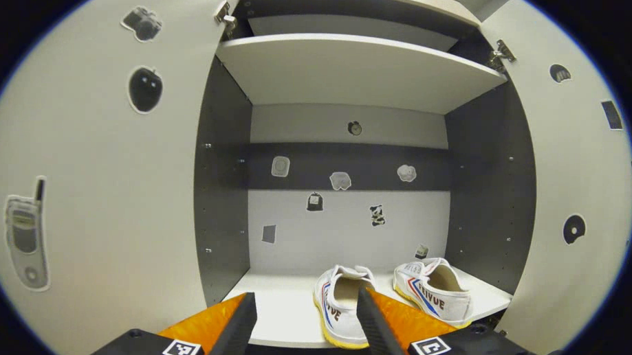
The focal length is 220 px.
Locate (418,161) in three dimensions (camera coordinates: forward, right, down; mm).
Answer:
(520, 262, -50)

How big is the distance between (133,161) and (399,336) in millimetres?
209

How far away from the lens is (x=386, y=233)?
510 millimetres

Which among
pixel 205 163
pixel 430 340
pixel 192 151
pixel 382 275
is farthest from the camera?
pixel 382 275

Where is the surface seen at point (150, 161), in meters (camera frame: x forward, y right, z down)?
(0.142, -0.134, -0.018)

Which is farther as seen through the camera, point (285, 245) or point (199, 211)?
point (285, 245)

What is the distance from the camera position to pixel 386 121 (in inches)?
20.58

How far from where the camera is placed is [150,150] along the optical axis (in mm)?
142

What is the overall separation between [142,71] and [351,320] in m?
0.340

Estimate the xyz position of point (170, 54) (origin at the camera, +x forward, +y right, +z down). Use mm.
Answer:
(144, -133, -138)

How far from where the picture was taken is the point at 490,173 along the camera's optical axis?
35.0cm

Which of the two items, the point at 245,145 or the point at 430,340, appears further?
the point at 245,145

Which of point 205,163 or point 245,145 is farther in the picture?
point 245,145

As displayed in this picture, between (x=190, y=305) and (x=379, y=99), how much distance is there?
0.560 meters

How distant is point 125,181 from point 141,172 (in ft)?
0.066

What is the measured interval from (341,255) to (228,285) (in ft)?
0.920

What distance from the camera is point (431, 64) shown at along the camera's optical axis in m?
0.300

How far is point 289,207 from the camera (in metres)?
0.509

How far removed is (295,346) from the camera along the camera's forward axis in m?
0.206

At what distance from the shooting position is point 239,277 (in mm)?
411

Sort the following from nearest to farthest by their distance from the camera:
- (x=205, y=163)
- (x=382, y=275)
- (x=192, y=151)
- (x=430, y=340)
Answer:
(x=430, y=340) < (x=192, y=151) < (x=205, y=163) < (x=382, y=275)

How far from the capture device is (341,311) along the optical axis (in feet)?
0.695

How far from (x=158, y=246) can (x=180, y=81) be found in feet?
0.596
